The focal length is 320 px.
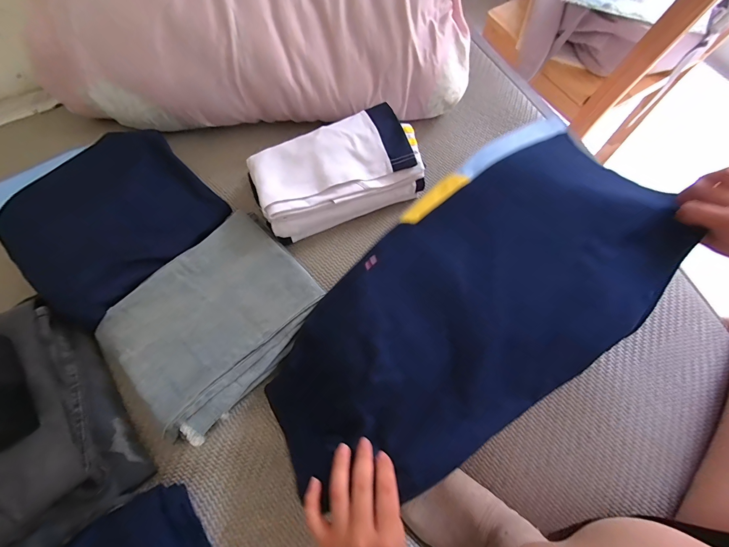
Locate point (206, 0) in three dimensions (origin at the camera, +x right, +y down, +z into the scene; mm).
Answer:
(-229, -395, 466)

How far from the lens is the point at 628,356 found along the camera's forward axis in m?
0.462

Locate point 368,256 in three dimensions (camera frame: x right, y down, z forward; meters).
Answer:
(0.005, -0.022, 0.427)

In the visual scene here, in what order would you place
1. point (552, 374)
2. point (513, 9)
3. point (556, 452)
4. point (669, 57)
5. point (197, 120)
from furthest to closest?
point (513, 9)
point (669, 57)
point (197, 120)
point (556, 452)
point (552, 374)

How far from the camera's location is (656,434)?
428 millimetres

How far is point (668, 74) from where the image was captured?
0.760m

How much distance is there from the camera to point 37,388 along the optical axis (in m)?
0.382

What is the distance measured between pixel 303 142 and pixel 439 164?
247 millimetres

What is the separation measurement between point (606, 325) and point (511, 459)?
218 millimetres

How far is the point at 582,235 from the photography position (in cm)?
38.9

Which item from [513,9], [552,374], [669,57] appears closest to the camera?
[552,374]

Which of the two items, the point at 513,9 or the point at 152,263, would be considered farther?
the point at 513,9

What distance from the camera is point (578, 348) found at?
1.130ft

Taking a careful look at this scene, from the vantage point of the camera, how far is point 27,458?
34.7 cm

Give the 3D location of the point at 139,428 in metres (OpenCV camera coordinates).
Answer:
(-0.291, 0.200, 0.416)

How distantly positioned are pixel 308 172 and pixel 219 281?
20.2cm

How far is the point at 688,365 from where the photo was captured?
1.494ft

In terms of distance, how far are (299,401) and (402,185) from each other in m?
0.345

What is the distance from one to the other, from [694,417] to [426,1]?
2.347ft

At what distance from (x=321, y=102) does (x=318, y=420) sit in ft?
1.628

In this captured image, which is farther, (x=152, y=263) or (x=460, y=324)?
(x=152, y=263)

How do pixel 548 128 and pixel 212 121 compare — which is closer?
pixel 548 128

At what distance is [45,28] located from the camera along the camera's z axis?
1.604ft
